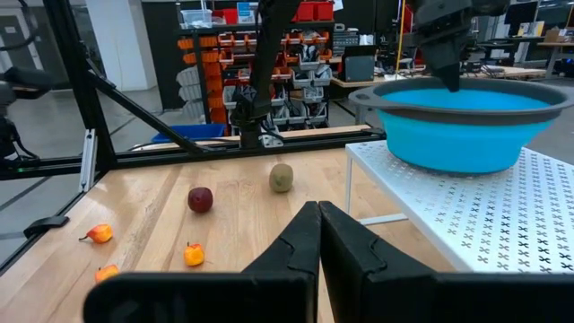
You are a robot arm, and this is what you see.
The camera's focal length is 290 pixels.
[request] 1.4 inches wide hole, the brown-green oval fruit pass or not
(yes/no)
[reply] no
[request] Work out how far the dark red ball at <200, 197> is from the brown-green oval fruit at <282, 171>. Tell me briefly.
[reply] Looks like 6 inches.
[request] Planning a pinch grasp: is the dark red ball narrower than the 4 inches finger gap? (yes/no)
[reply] yes
